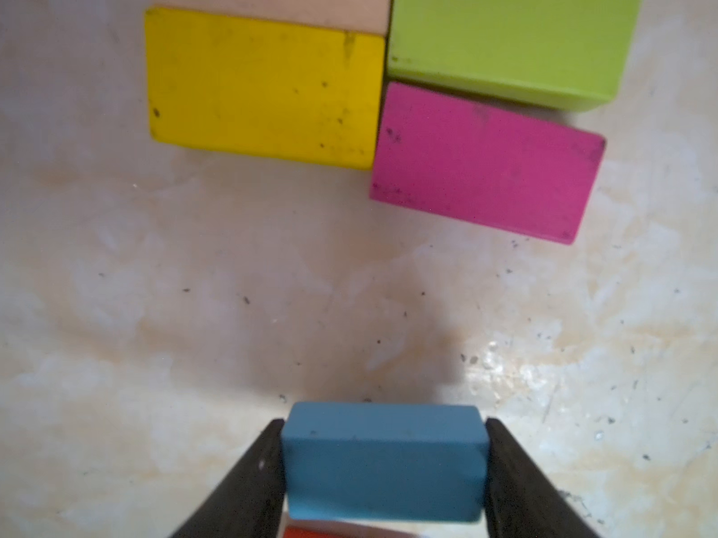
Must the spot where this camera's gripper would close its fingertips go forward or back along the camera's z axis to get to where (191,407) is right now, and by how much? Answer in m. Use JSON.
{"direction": "forward", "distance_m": 0.026}

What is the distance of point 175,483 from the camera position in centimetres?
13.0

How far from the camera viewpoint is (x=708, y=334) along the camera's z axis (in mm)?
98

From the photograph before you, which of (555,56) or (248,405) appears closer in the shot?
(555,56)

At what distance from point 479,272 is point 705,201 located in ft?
0.246

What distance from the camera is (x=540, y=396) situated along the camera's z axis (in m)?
0.108

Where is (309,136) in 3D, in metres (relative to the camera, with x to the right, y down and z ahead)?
(-0.013, -0.033, 0.081)

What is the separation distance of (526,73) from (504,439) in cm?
9.1

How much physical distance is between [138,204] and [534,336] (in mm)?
140

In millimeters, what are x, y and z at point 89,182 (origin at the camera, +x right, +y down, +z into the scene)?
(-86, -26, 105)

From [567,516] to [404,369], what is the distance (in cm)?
5.9

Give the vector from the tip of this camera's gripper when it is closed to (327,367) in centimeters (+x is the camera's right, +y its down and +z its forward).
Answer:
(-1.9, -1.6, 1.7)

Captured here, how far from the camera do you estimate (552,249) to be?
0.096 metres

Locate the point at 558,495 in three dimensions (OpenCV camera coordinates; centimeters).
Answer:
(4.3, 4.6, 6.2)

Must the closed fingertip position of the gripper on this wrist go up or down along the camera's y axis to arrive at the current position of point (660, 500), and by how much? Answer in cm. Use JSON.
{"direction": "down", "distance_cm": 3.9}

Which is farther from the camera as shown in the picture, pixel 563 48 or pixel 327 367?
pixel 327 367

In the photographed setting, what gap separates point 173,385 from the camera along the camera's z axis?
0.119m

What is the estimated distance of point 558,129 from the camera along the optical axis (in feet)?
0.248

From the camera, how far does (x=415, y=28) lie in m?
0.074

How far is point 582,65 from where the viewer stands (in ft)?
0.236

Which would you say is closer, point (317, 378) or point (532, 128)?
point (532, 128)

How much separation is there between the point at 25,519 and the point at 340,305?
0.162 m

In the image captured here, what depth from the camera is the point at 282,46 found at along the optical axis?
0.254ft

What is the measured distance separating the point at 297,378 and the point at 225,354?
0.089 ft

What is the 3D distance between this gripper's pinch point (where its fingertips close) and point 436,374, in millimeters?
28
